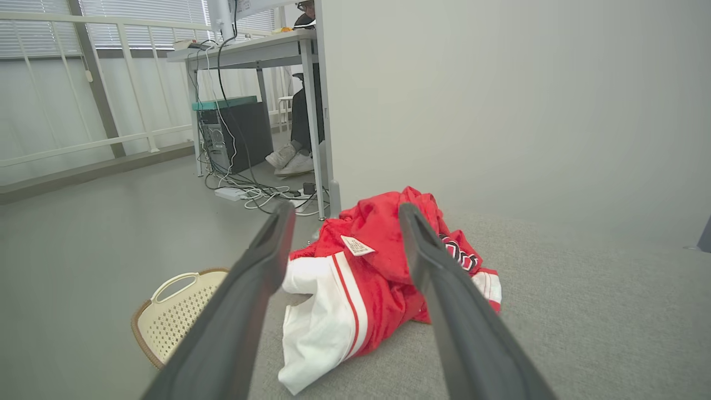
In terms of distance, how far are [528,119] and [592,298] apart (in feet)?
1.614

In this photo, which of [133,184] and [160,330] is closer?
[160,330]

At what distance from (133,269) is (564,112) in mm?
1525

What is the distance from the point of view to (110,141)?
2.192 m

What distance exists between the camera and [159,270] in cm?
104.2

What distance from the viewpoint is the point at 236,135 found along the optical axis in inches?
72.98

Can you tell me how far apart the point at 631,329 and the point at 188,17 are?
124.86 inches

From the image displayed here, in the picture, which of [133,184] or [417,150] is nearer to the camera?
[417,150]

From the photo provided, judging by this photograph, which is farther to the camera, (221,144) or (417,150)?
(221,144)

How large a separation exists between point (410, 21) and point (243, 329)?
0.819m

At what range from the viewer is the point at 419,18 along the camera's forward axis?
69.1cm

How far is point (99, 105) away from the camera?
2.091 m

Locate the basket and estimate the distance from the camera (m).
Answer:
(166, 317), 0.652 m

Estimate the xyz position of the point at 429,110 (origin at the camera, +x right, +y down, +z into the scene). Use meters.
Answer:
(0.210, -0.227, 0.757)

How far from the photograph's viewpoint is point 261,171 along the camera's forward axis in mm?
1903

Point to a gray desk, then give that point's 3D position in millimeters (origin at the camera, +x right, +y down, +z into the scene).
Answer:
(250,49), at (-460, -628, 1190)

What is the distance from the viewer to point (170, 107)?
2451 millimetres

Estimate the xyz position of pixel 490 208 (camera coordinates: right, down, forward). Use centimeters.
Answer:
(38.2, 4.8, 75.8)

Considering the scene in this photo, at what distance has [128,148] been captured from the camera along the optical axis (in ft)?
7.635

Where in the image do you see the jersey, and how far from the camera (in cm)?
(378, 266), 26.4 cm
